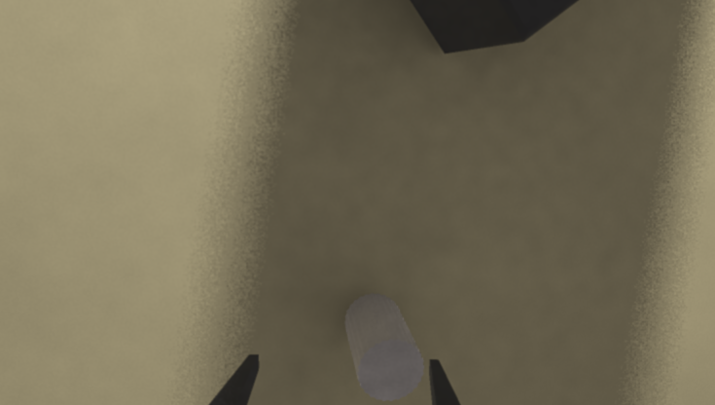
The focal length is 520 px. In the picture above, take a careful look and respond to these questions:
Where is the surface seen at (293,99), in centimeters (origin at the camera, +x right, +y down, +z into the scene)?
(-1.8, -3.0, 14.8)

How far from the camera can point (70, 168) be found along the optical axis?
14.5 centimetres

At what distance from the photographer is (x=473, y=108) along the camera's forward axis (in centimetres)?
15.6

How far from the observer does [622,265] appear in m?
0.176

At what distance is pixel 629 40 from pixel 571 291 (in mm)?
84

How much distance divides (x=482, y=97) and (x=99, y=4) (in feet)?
0.359

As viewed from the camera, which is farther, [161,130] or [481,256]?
[481,256]

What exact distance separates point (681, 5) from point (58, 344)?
0.707 ft

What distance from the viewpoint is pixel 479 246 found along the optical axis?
16.7 cm

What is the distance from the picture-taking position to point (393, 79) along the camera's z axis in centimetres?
15.1

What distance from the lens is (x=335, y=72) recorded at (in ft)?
0.486

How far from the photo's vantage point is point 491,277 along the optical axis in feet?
0.558

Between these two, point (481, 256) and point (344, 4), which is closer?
point (344, 4)

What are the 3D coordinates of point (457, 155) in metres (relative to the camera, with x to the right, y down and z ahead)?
(0.031, -0.015, 0.159)

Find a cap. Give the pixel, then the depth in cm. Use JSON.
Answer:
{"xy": [382, 348], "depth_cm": 13.7}

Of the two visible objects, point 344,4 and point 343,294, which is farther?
point 343,294

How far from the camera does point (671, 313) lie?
0.601 feet

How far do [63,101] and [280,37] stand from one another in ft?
0.199
